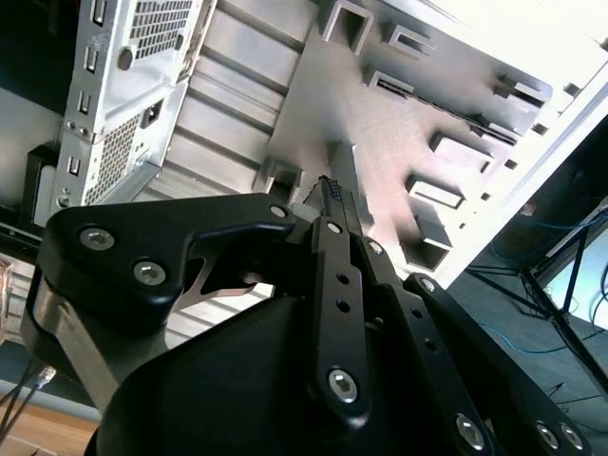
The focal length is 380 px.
[INFO] depth to the spot at pixel <268, 189> (cm): 35
[INFO] lens-to-spot at pixel <20, 199> distance (cm): 23
[INFO] farther object (the spot at pixel <422, 339> | the spot at pixel <563, 217>): spot at pixel <563, 217>
[INFO] farther from camera (the spot at pixel <332, 366> vs the spot at pixel <375, 166>): spot at pixel <375, 166>
[INFO] camera-to-spot at pixel <331, 60> distance (cm): 32
